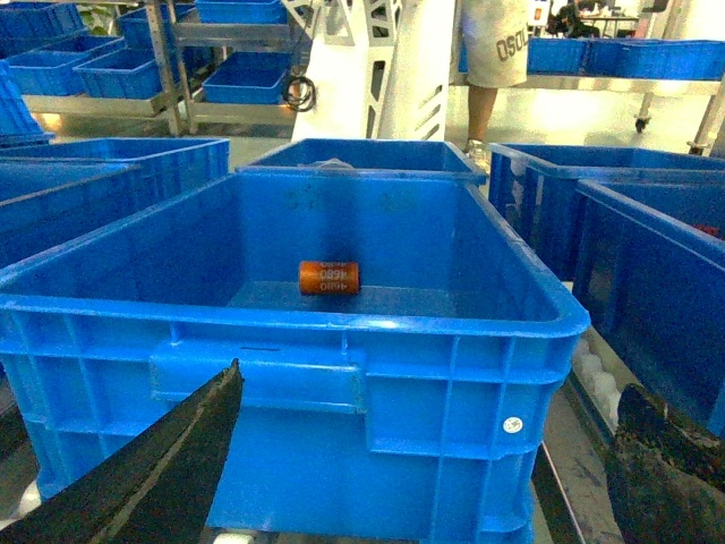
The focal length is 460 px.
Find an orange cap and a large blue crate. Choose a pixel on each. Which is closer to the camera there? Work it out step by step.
Orange cap: pixel (321, 278), depth ≈ 59.6 cm
Large blue crate: pixel (411, 385), depth ≈ 22.8 cm
Compare the depths: 22.8 < 59.6
Closer to the camera: large blue crate
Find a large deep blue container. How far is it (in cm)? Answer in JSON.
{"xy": [650, 272], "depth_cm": 44.2}
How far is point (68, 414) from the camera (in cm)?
25.1
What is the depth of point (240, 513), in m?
0.277
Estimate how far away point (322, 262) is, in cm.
63.6
